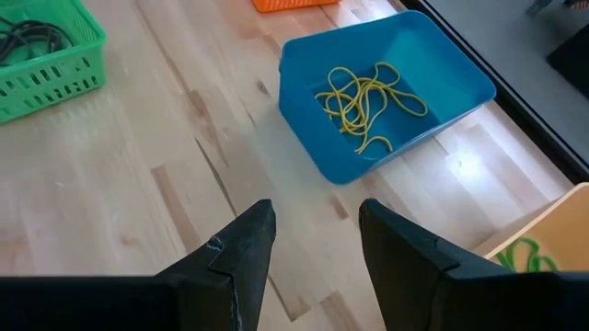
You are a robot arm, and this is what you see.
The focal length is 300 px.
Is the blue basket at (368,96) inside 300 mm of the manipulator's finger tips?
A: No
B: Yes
B
